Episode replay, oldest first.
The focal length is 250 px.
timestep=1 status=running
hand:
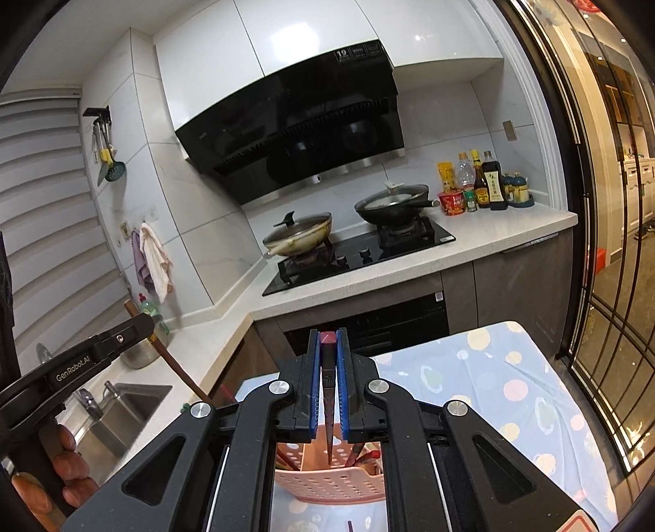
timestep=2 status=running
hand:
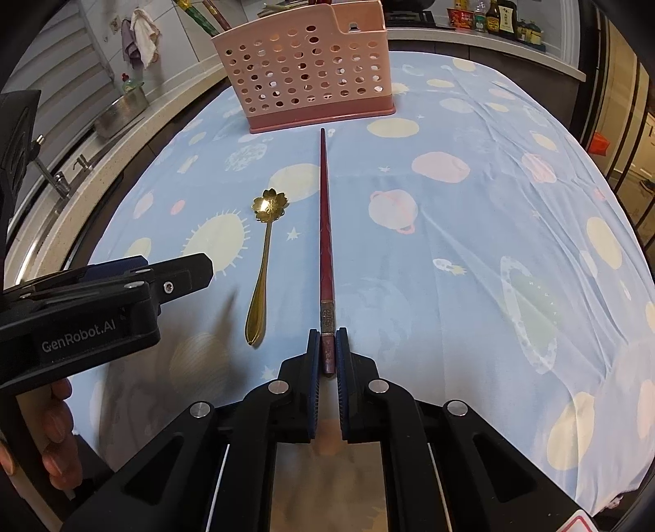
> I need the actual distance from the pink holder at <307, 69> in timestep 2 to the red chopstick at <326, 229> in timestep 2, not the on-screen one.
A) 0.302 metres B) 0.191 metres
B
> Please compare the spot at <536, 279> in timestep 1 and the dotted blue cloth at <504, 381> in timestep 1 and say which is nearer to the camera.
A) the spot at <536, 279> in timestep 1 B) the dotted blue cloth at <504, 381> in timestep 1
B
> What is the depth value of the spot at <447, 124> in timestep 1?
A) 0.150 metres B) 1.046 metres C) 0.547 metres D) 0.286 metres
B
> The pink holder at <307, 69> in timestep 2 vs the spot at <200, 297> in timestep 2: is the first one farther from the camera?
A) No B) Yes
B
